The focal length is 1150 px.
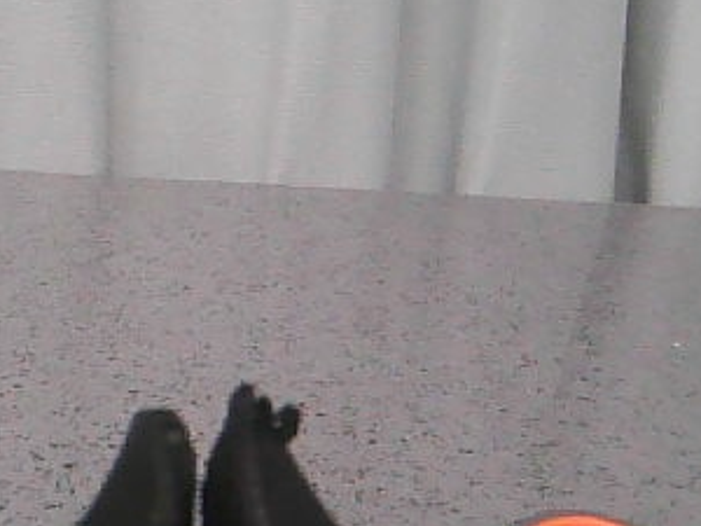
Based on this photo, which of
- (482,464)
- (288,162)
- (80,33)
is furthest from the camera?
(288,162)

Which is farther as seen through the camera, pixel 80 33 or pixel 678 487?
pixel 80 33

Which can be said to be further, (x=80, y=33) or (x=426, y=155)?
(x=426, y=155)

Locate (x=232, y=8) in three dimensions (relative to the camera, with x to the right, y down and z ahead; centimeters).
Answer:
(-6.2, -13.4, 59.8)

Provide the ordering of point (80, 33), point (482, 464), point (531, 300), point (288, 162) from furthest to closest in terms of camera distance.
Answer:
point (288, 162), point (80, 33), point (531, 300), point (482, 464)

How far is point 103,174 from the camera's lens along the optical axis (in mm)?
615

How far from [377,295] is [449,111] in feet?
0.609

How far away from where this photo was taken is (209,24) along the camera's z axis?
1.973ft

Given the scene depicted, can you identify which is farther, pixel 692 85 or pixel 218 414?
pixel 692 85

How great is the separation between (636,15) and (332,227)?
23.0 cm

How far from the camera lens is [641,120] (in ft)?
2.256

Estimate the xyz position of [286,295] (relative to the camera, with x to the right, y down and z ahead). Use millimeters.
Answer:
(-27, 14, 487)

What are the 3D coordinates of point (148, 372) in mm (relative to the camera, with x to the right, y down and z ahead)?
(-71, 39, 404)

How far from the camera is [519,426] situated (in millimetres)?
406

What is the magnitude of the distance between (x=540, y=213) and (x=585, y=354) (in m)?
0.186

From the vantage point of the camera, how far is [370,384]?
1.381ft

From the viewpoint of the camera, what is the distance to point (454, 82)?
648 millimetres

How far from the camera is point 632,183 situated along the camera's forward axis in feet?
2.279

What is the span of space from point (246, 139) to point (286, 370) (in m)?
0.232

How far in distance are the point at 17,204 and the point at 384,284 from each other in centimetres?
18.4

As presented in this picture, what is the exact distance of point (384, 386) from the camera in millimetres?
420

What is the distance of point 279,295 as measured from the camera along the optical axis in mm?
486
